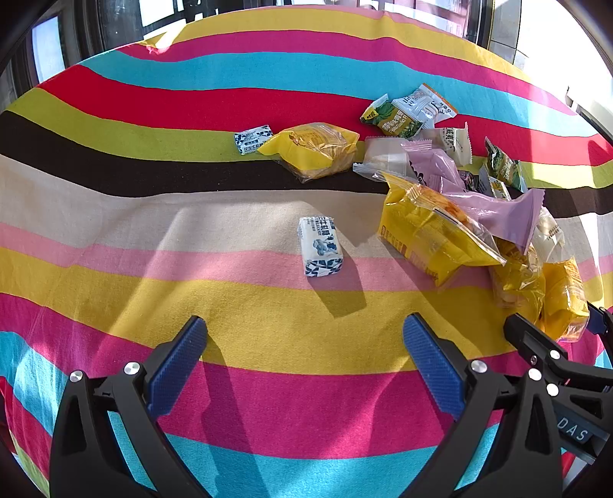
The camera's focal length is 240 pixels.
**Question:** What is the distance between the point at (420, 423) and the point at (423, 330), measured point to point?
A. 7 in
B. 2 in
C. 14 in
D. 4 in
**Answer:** B

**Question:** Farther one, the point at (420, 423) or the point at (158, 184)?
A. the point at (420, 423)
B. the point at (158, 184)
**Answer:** B

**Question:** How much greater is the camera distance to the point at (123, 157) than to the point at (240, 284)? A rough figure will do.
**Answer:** 2 in

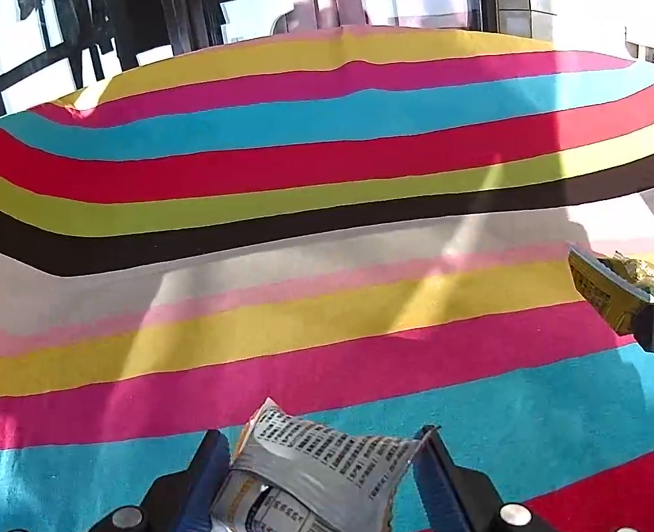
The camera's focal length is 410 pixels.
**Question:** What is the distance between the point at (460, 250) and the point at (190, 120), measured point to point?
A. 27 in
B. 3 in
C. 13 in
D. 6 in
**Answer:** C

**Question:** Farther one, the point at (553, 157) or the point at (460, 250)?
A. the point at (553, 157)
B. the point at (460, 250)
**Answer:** A

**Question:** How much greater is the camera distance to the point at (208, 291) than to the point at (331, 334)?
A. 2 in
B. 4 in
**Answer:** A

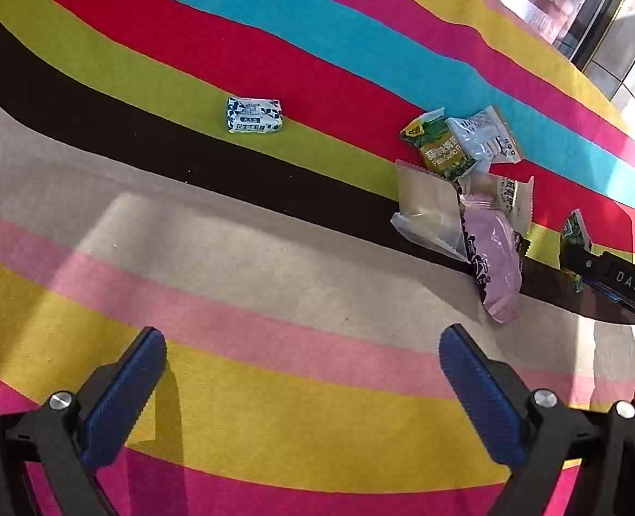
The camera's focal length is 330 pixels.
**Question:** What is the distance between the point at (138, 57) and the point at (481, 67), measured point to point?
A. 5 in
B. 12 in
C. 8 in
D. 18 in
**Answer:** B

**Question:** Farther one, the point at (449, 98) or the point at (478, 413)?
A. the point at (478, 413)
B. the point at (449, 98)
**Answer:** B

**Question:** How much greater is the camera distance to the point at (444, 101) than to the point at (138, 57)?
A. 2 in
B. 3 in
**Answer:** B

